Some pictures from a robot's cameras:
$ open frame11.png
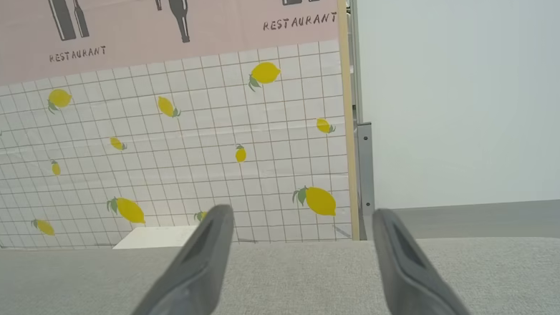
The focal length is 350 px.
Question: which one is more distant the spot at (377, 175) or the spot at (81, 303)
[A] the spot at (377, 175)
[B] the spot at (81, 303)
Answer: [A]

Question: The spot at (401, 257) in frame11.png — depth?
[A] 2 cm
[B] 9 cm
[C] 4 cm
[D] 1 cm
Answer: [B]

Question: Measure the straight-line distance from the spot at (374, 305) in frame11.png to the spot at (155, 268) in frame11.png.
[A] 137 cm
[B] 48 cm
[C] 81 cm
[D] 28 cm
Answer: [D]

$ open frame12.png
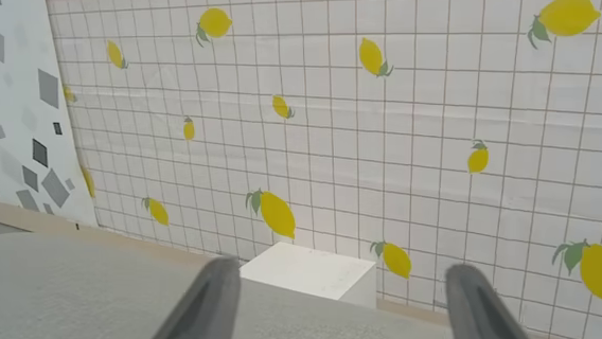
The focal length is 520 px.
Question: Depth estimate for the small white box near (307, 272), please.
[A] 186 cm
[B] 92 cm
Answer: [B]

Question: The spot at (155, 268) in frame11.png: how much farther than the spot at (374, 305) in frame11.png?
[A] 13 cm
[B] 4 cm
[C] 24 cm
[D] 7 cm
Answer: [A]

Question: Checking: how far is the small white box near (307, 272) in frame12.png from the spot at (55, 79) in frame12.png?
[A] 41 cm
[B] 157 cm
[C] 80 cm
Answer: [C]

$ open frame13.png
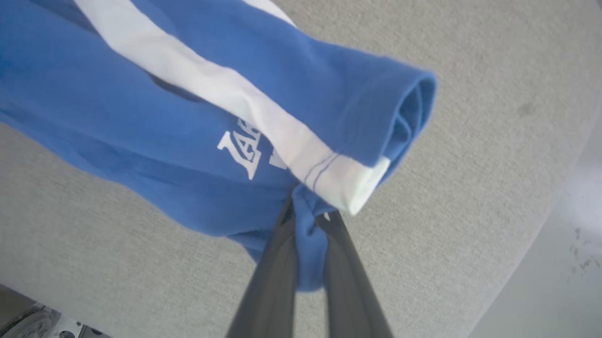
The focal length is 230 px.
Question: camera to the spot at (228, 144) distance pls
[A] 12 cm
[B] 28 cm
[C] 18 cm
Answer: [A]

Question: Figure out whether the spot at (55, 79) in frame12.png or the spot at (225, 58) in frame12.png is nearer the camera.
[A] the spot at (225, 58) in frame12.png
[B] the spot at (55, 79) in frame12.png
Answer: [A]

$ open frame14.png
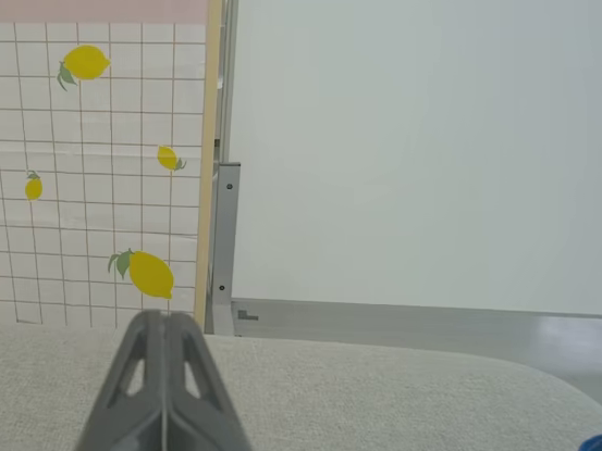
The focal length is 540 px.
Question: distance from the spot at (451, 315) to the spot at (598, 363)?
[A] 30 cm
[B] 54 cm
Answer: [A]

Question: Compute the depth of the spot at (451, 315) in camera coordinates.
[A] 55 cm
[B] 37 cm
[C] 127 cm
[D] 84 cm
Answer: [C]

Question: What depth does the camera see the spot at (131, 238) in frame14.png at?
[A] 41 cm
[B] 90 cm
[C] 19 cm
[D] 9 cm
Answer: [B]

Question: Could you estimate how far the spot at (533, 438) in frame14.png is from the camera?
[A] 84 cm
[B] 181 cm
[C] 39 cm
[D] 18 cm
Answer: [C]

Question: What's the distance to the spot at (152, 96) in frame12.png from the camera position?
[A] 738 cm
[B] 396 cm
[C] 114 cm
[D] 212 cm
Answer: [C]

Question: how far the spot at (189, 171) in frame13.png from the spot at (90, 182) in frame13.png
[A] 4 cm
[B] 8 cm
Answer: [B]

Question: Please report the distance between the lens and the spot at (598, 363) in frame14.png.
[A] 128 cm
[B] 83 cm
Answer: [A]

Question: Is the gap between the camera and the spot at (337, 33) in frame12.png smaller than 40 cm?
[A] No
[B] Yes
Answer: [A]

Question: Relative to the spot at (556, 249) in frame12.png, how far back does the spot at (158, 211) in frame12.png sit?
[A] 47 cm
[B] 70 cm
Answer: [A]

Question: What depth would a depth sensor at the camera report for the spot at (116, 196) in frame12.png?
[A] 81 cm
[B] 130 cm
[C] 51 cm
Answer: [B]

